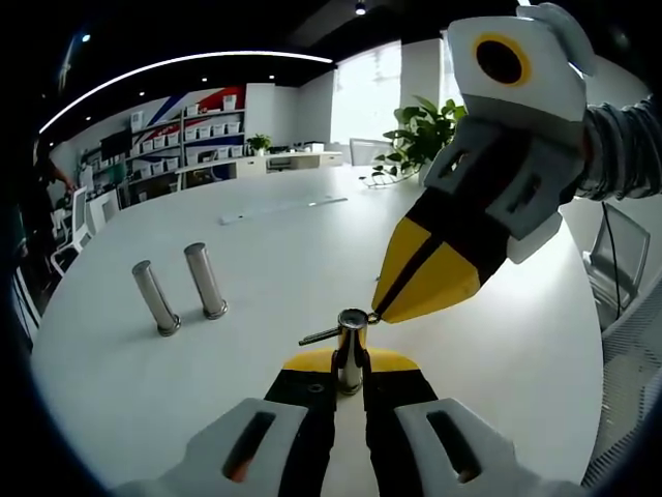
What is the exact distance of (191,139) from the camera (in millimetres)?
3433

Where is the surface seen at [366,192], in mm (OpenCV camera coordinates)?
(61, -175, 609)

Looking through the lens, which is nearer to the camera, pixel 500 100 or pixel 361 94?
pixel 500 100

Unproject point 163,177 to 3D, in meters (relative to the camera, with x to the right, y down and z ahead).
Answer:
(-4.026, -1.679, 3.399)

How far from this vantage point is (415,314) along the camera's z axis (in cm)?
8.9

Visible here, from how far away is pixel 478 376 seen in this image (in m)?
0.122

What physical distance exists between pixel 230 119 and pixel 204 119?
0.638 meters

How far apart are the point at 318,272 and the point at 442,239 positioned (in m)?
0.164

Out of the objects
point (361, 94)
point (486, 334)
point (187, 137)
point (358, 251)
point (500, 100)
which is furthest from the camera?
point (187, 137)

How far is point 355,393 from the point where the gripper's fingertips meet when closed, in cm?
3.0

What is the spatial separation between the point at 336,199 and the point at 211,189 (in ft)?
1.632

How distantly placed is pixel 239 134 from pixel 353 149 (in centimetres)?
400.5

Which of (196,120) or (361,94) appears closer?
(361,94)

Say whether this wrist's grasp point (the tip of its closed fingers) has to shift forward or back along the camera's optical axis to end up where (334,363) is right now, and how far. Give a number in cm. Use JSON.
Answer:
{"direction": "back", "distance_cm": 2.7}

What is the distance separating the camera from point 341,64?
3.178 metres

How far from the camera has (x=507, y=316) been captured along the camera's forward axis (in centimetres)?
17.5

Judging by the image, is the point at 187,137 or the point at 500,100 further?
the point at 187,137

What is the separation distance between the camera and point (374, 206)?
0.481 metres

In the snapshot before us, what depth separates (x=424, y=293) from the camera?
0.088m

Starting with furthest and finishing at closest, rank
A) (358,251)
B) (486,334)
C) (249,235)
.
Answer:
(249,235), (358,251), (486,334)

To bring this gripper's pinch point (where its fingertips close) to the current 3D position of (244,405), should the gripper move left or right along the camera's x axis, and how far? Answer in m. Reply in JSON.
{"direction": "left", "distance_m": 0.036}

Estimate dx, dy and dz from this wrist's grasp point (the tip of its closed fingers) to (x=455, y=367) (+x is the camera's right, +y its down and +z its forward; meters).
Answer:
(0.078, 0.026, 0.017)

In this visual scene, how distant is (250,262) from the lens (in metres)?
0.250

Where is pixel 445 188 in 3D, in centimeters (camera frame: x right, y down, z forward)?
(5.2, -3.3, 10.2)

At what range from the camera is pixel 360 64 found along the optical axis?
285.4 centimetres

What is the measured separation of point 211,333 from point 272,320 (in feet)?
0.183

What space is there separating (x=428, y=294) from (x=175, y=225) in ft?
1.590
